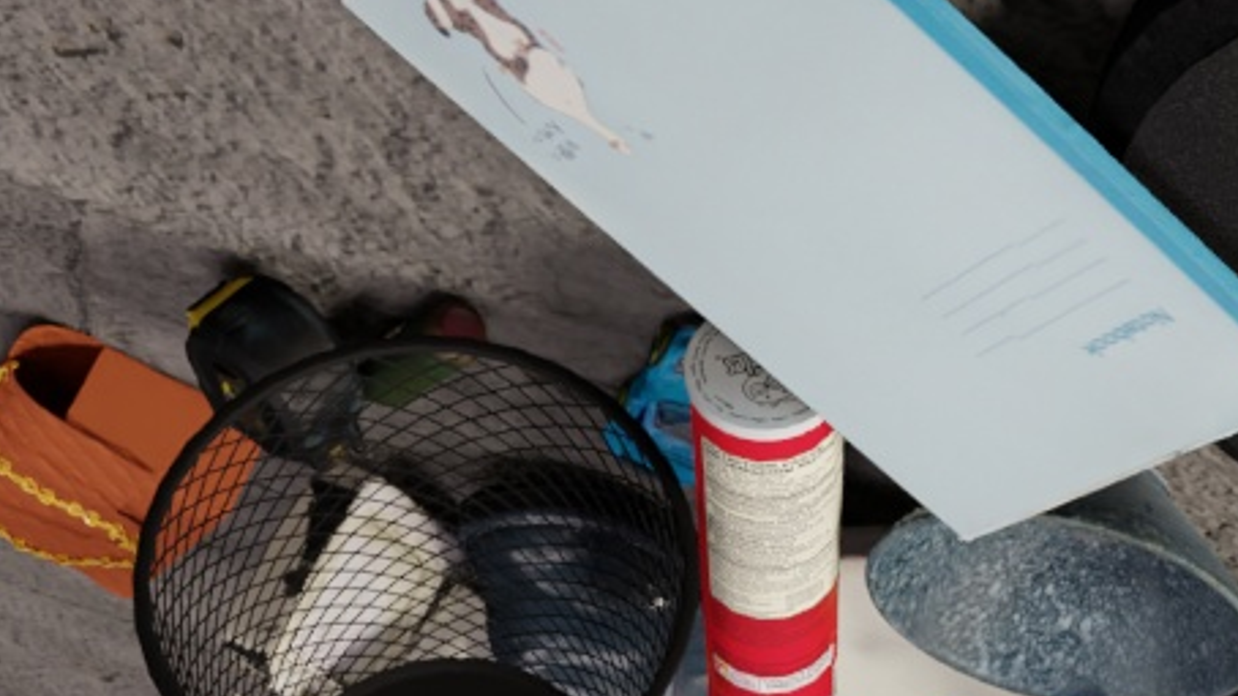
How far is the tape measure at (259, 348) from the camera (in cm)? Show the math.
Opposite edges: (200, 299), (356, 438)
Real size ~ 7.7 cm
Apparent size = sqrt((356 - 200)**2 + (438 - 299)**2) = 209 px
Focal length ~ 2500 px
Distance from the camera = focal length * real size / apparent size = 2500 * 7.7 / 209 = 92.1 cm
